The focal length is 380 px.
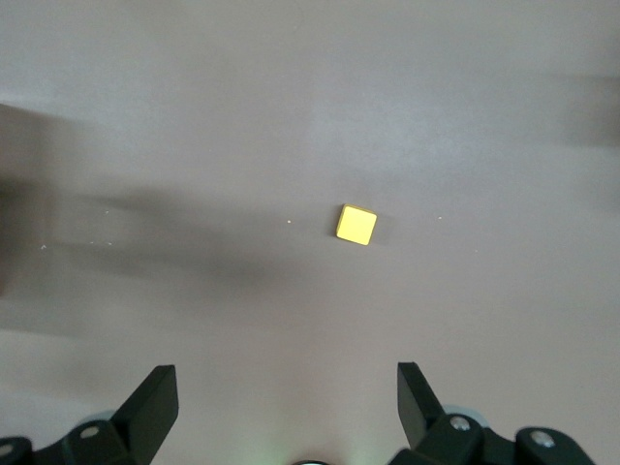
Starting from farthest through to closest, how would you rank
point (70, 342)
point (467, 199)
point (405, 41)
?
1. point (70, 342)
2. point (467, 199)
3. point (405, 41)

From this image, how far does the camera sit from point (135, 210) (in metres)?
0.639

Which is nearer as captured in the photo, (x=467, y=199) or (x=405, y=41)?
(x=405, y=41)

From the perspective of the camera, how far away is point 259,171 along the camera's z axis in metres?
0.614

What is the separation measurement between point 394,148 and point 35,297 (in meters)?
0.691

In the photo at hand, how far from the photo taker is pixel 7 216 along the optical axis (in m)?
0.654

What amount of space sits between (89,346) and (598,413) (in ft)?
3.026

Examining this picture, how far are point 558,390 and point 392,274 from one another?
0.361 m

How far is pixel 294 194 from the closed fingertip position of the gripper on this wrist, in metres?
0.471

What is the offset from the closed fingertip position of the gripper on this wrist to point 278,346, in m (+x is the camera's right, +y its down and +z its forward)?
(-0.050, 0.140, 0.504)

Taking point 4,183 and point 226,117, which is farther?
point 4,183

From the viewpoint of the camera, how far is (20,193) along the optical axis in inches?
25.39

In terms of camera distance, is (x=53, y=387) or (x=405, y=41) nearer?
(x=405, y=41)

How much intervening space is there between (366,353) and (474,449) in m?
0.588

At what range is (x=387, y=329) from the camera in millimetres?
650

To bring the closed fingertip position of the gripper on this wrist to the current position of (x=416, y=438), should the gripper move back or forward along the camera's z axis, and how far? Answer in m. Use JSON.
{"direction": "back", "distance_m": 0.034}

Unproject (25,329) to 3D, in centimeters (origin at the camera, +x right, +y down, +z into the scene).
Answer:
(-53.5, 17.9, 69.3)

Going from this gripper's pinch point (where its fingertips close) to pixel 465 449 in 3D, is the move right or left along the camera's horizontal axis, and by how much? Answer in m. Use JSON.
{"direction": "right", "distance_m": 0.050}

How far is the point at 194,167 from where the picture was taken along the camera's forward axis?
619 mm

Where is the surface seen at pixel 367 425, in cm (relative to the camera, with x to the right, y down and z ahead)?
(10.1, 35.3, 68.5)

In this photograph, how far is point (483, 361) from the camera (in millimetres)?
649

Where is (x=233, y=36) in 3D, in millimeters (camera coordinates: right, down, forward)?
(-122, -307, 578)

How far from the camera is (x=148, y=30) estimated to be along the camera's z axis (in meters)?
0.584

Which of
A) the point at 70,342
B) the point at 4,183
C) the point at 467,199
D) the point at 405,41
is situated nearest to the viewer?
the point at 405,41

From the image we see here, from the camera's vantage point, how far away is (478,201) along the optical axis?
601mm

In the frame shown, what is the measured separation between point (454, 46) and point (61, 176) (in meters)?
0.674

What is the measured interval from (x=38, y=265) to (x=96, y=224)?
0.141m
